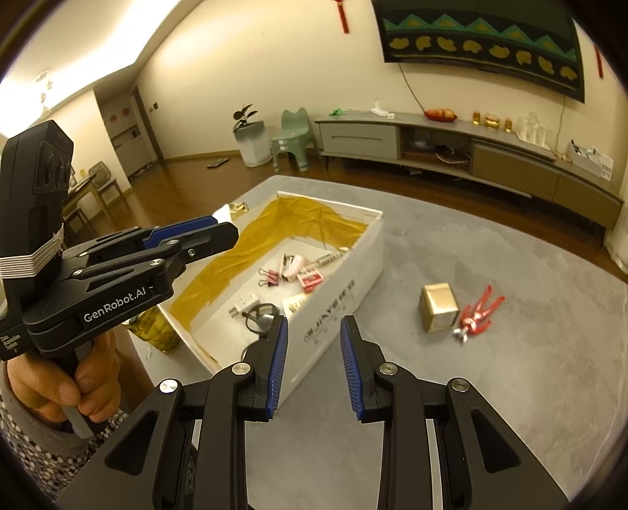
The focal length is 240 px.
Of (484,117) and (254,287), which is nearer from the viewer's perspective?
(254,287)

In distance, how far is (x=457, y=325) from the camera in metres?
0.308

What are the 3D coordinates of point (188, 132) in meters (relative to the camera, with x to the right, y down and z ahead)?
(-1.986, -2.074, 3.198)

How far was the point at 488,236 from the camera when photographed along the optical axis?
0.421m

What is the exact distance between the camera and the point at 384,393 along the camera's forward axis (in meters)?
0.071

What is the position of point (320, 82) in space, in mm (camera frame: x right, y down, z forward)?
(81, -1484, 1627)

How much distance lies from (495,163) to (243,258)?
55.34 inches

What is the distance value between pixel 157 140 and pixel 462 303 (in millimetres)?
5786

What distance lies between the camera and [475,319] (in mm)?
289

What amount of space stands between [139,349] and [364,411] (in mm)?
502

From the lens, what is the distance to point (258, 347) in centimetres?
9.5

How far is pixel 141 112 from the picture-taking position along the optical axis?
3.662m

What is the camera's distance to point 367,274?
1.155ft

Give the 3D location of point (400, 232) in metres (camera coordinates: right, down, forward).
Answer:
(0.189, -0.058, 0.486)

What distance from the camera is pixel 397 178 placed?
1611mm

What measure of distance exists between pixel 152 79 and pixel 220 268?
4.850 meters

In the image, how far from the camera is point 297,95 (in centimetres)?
183.7

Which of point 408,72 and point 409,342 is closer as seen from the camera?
point 409,342

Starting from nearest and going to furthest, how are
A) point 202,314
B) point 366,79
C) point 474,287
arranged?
1. point 474,287
2. point 202,314
3. point 366,79

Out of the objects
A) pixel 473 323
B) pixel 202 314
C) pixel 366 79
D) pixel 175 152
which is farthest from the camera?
pixel 175 152

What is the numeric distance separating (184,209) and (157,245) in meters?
2.213

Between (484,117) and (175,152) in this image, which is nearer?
(484,117)

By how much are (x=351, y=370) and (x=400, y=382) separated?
0.070ft
